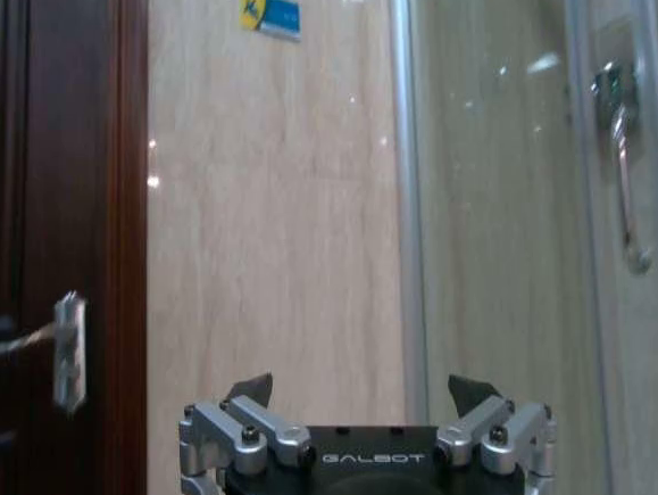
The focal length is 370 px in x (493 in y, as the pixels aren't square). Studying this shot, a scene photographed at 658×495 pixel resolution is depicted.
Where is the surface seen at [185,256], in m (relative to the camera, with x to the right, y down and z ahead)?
(-0.239, 0.012, 0.625)

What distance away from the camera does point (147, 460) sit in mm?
566

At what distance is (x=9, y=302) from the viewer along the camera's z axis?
23.56 inches

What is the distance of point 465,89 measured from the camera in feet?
2.330

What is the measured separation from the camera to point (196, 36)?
26.33 inches

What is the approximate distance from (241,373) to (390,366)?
12.13 inches

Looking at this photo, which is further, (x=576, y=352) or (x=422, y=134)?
(x=422, y=134)

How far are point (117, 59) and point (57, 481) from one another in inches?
20.30

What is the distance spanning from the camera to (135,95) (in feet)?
1.968

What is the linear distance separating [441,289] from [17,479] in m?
0.756

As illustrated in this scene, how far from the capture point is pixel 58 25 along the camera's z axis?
0.664 m

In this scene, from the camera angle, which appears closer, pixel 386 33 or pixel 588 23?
pixel 588 23

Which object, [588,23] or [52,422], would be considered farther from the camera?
[52,422]

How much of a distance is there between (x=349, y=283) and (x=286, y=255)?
13.7 centimetres

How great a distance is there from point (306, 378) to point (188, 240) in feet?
0.919

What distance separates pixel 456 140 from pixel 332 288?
12.90 inches

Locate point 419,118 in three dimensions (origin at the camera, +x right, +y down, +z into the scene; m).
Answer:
(0.202, -0.213, 0.814)

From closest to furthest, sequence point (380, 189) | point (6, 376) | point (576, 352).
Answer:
1. point (576, 352)
2. point (6, 376)
3. point (380, 189)

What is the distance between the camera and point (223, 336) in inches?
25.05

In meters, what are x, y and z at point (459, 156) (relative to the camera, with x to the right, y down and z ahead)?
(0.254, -0.132, 0.709)

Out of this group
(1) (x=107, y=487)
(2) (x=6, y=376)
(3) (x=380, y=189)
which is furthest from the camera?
(3) (x=380, y=189)

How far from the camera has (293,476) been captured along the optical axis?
0.121 meters

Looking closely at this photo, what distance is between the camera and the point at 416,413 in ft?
2.406
